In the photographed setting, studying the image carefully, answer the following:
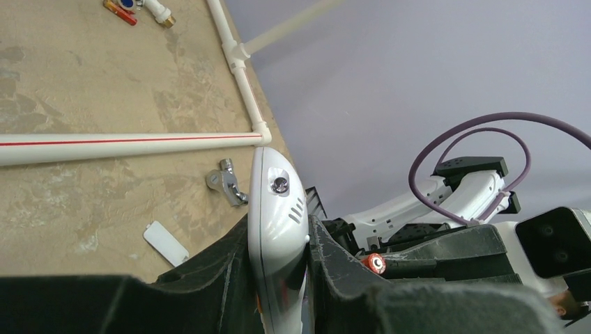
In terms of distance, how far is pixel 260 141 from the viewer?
61.0cm

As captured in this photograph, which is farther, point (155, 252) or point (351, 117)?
point (351, 117)

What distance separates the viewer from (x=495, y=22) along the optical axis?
0.660 metres

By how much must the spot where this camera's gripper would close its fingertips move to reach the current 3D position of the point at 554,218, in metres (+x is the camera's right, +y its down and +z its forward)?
(0.183, 0.009, 0.055)

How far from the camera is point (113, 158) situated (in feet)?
1.078

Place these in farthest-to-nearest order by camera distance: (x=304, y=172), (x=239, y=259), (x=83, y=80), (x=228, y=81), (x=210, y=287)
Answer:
(x=304, y=172), (x=228, y=81), (x=83, y=80), (x=239, y=259), (x=210, y=287)

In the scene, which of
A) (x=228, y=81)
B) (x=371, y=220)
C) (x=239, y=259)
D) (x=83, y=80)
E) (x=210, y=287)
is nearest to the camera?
(x=210, y=287)

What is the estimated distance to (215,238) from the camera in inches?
16.98

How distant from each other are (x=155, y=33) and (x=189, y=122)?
0.151m

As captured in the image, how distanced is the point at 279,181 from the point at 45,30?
0.366 m

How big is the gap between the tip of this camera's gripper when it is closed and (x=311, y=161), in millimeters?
698

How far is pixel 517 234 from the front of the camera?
220 millimetres

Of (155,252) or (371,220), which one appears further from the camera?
(371,220)

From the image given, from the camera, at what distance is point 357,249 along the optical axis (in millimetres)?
519

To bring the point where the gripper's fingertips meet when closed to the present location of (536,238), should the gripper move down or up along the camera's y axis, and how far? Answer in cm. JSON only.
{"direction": "down", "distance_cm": 2.5}

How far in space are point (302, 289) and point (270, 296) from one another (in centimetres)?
1.4

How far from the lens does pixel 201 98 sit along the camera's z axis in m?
0.517

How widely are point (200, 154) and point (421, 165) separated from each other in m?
0.561

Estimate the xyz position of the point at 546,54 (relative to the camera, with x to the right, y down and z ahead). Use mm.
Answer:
(542, -254, 653)

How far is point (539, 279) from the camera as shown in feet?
0.676

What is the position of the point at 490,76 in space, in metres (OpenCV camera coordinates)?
(0.440, -0.217, 0.687)

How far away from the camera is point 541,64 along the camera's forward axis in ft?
2.161

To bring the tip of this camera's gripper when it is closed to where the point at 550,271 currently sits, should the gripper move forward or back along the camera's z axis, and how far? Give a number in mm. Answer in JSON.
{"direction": "forward", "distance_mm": 53}

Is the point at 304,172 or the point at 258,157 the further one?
the point at 304,172

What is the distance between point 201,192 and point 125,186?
119mm

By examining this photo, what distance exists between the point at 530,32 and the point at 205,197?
2.491 feet

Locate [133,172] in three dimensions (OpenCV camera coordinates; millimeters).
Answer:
(-193, 4, 344)
